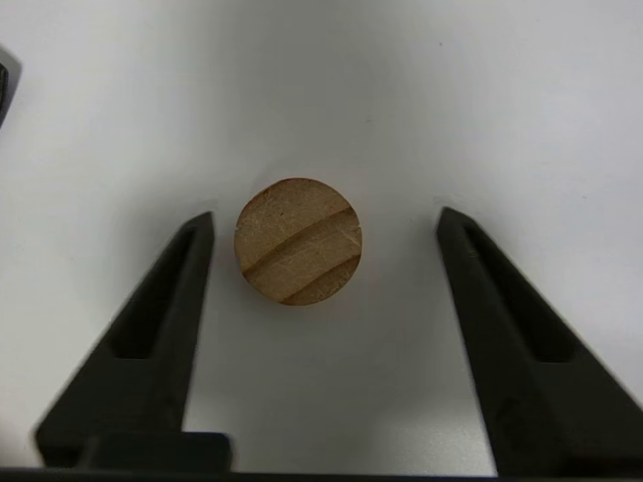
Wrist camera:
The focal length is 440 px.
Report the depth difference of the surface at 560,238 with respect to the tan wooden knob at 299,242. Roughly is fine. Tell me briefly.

Around 2 centimetres deeper.

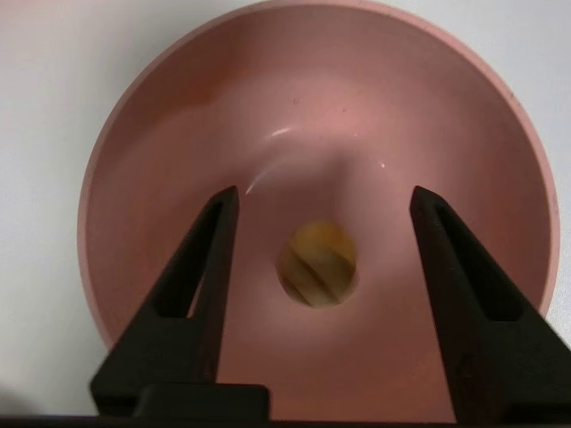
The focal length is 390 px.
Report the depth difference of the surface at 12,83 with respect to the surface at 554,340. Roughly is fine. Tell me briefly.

Around 13 centimetres deeper.

